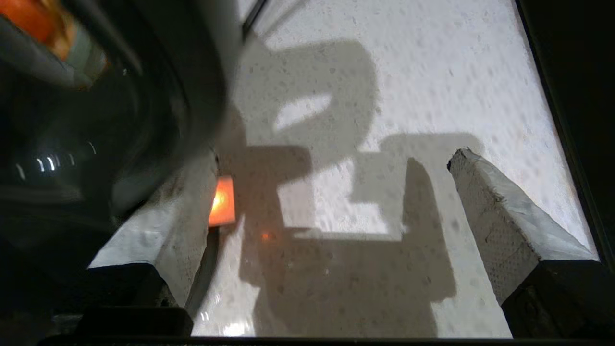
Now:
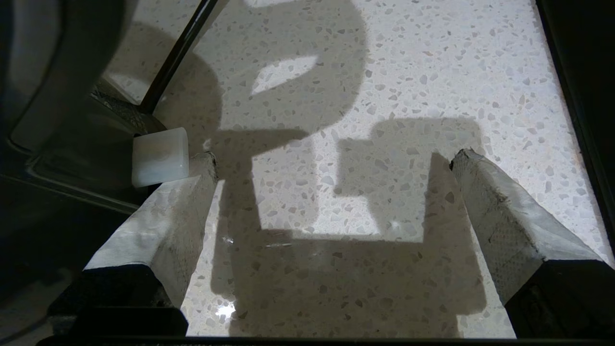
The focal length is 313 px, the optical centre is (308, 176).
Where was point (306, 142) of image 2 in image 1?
[324, 175]
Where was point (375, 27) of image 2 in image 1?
[384, 68]
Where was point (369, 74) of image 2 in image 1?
[379, 111]
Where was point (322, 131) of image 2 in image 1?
[337, 164]
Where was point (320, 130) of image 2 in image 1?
[336, 163]
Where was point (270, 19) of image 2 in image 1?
[288, 62]
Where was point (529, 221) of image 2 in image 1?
on the gripper
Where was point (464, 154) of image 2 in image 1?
on the gripper
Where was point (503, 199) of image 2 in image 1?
on the gripper
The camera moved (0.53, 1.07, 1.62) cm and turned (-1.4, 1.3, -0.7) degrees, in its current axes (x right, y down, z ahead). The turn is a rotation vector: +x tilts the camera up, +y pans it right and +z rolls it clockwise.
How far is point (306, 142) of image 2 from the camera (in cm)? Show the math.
Same point in image 1: (324, 175)
Lens distortion: small
Corrected for the turn = (324, 175) rotated by (1.4, -1.3, 0.7) degrees = (317, 168)
Parallax in y = 168 − 142 = 26 px
Pixels from centre = 168 − 176 = -8 px
Depth = (focal length × move down − pixels from centre × move ahead) ÷ parallax = (313 × 1.07 − (-8) × 1.62) ÷ 26 = (334.91 − (-12.96)) ÷ 26 = 347.87 ÷ 26 = 13.4 cm
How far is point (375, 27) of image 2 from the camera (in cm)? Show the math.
Same point in image 1: (384, 68)
Lens distortion: small
Corrected for the turn = (384, 68) rotated by (1.4, -1.3, 0.7) degrees = (379, 61)
Parallax in y = 61 − 27 = 34 px
Pixels from centre = 61 − 176 = -115 px
Depth = (focal length × move down − pixels from centre × move ahead) ÷ parallax = (313 × 1.07 − (-115) × 1.62) ÷ 34 = (334.91 − (-186.3)) ÷ 34 = 521.21 ÷ 34 = 15.3 cm
